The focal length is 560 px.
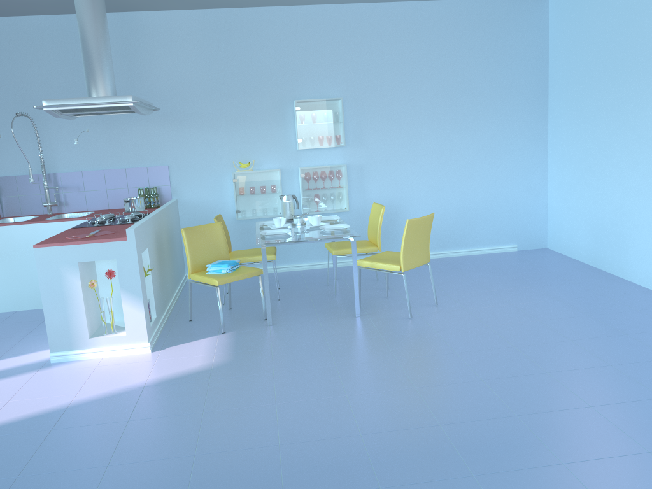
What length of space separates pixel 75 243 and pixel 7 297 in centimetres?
183

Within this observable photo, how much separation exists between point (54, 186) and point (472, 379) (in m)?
4.19

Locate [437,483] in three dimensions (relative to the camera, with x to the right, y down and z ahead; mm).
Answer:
(406, 874, 2065)

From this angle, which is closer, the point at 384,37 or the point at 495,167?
the point at 384,37

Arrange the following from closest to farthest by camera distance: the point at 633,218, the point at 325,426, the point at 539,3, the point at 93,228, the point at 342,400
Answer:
the point at 325,426, the point at 342,400, the point at 93,228, the point at 633,218, the point at 539,3

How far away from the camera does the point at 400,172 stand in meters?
5.61

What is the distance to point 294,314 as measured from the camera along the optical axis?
4.22 meters

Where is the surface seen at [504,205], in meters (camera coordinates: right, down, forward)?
(1.84, -0.40, 5.81)

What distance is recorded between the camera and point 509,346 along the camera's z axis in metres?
3.32

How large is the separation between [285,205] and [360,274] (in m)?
1.08

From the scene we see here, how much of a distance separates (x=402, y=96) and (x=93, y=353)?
11.9ft

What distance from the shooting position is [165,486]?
215 cm

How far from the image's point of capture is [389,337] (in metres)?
3.59

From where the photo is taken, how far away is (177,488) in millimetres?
2137

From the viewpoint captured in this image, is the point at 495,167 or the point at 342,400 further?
the point at 495,167

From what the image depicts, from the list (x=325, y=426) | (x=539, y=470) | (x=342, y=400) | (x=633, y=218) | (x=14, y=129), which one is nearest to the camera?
(x=539, y=470)

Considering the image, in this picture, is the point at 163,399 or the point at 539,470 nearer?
the point at 539,470

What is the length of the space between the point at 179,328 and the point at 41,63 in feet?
9.35

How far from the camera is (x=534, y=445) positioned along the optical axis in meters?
2.27

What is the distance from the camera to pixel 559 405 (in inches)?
102

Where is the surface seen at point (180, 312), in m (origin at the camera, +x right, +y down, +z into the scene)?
(-1.14, 0.54, 4.44)

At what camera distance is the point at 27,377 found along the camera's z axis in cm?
333

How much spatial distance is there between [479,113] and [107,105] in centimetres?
351
